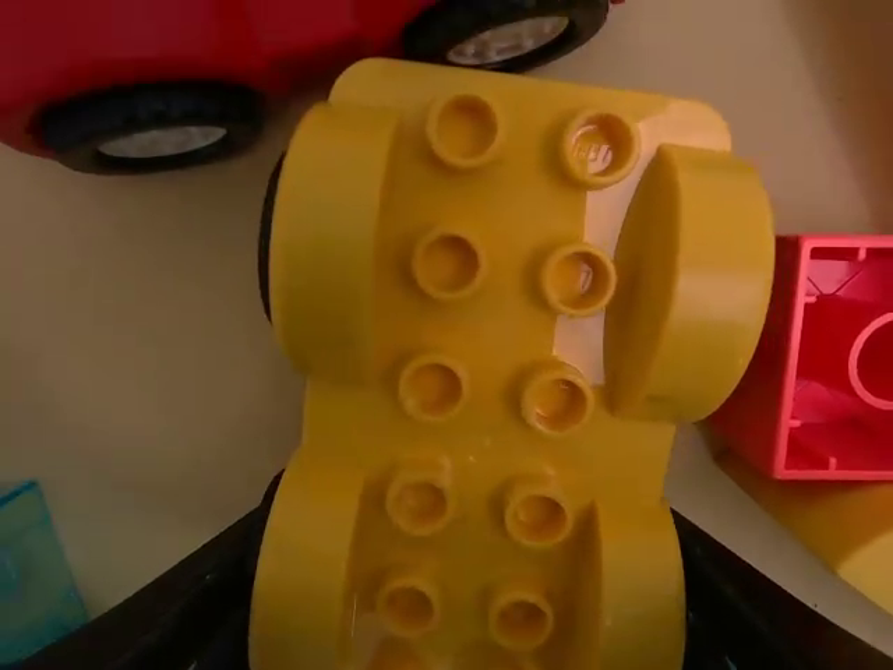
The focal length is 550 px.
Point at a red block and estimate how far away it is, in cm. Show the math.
Location: (807, 415)
Endpoints: (800, 236), (800, 479)
Size in pixels = 479 - 236 = 243 px
Actual size ~ 3.2 cm
Depth = focal length * actual size / size in pixels = 550 * 3.2 / 243 = 7.2 cm
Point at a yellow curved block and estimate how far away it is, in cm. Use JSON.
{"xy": [469, 519], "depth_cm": 7.4}
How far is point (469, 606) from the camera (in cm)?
7.6
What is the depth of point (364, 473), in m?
0.073
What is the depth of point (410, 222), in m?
0.067
